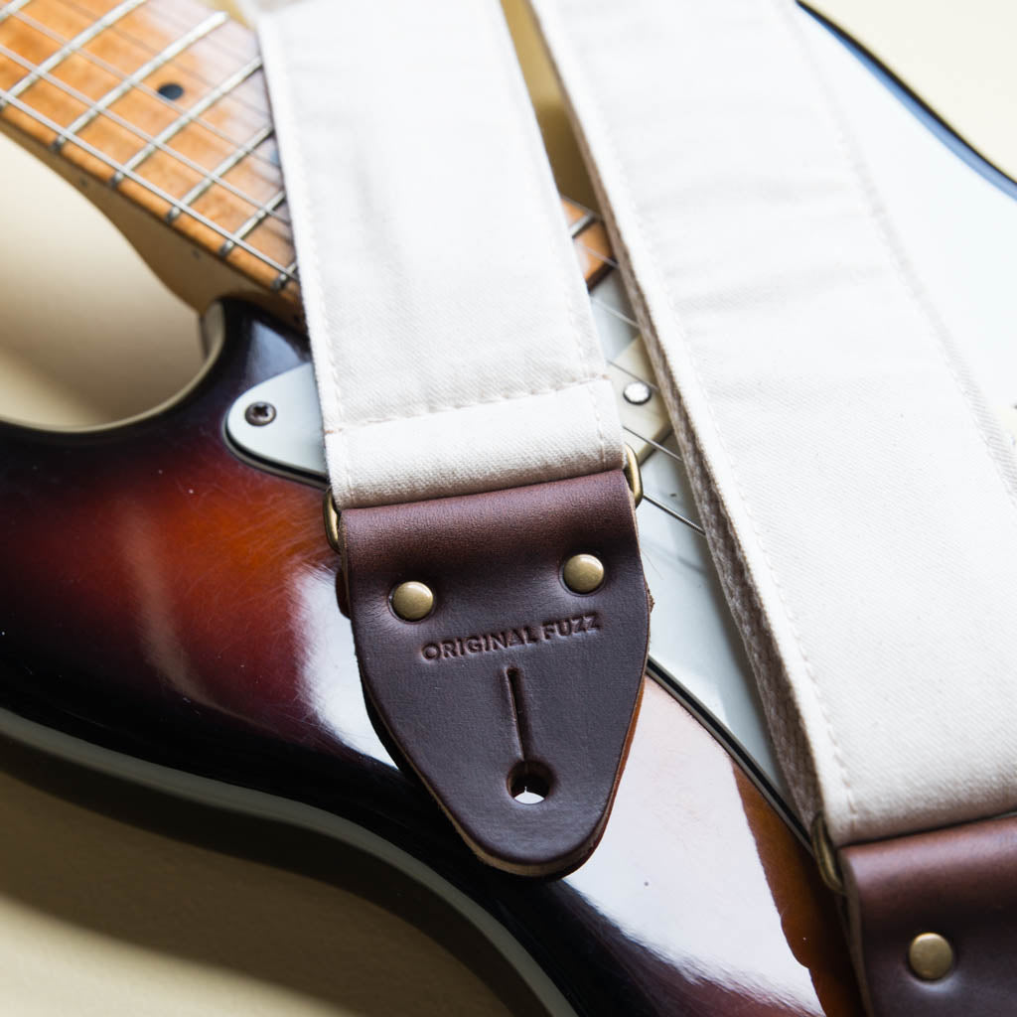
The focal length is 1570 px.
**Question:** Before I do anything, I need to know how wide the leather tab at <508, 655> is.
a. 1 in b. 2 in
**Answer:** b.

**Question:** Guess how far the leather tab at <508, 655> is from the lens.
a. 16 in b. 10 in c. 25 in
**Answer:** b.

